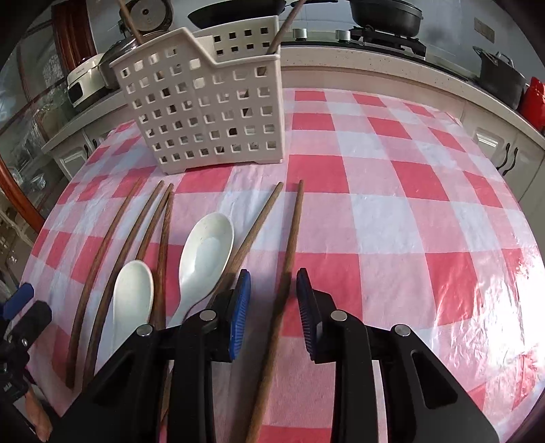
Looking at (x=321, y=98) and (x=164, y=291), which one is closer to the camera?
(x=164, y=291)

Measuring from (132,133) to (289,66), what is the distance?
0.353m

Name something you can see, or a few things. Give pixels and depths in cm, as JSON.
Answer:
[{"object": "checked tablecloth", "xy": [392, 177], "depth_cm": 18.1}]

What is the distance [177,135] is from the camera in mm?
176

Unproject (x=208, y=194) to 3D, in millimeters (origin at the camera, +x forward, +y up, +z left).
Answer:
(189, 29, 61)

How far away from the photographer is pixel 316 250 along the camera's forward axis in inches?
5.65

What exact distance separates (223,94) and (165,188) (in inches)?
4.66

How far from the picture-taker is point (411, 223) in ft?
0.485

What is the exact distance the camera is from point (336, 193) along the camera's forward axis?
174 millimetres

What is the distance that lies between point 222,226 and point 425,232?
16.0 centimetres

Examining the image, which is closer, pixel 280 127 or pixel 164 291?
pixel 164 291

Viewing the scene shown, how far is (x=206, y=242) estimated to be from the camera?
0.139m

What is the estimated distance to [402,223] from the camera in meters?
0.148

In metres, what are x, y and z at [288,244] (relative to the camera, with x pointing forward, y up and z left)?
(0.148, -0.014, -0.011)

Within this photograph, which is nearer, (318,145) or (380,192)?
(380,192)

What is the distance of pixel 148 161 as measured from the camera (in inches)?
9.85

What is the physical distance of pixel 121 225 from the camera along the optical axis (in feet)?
0.590

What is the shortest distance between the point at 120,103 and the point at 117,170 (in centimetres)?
29.4
